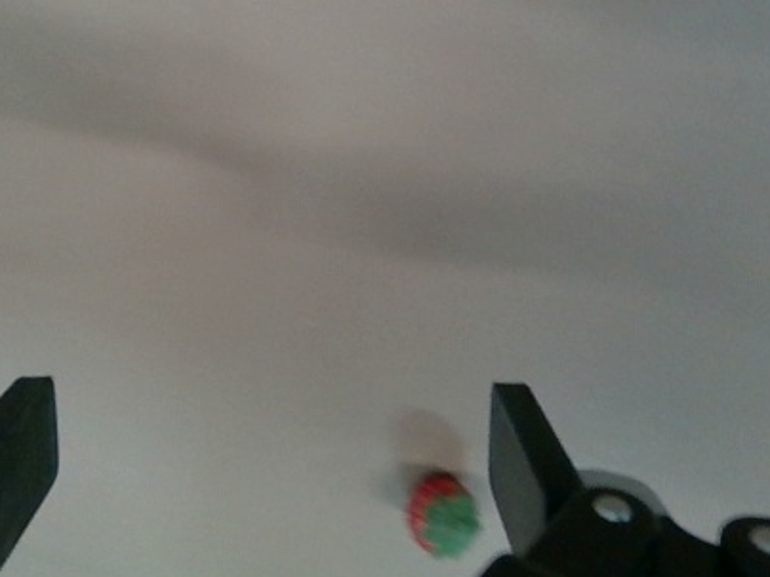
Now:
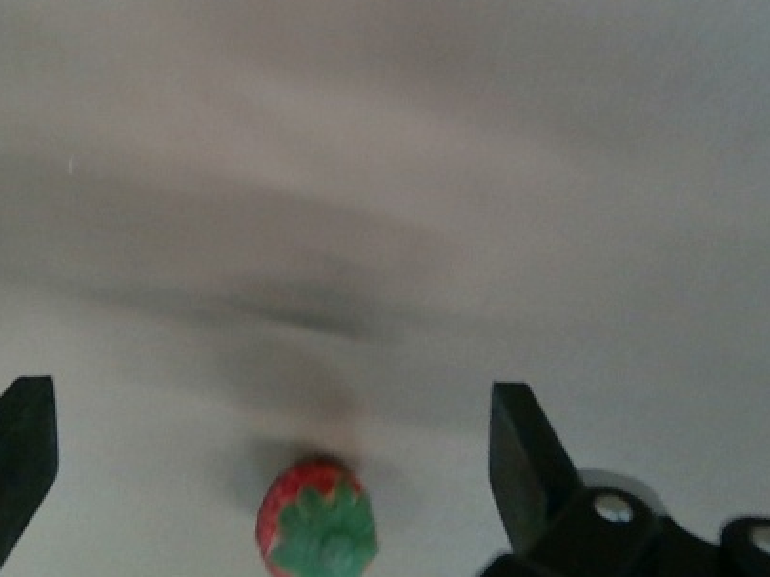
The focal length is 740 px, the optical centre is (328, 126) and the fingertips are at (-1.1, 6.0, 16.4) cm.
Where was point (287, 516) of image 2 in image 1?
[430, 512]
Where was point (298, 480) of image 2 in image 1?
[429, 489]
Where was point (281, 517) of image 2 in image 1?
[425, 512]
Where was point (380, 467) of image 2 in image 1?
[475, 478]
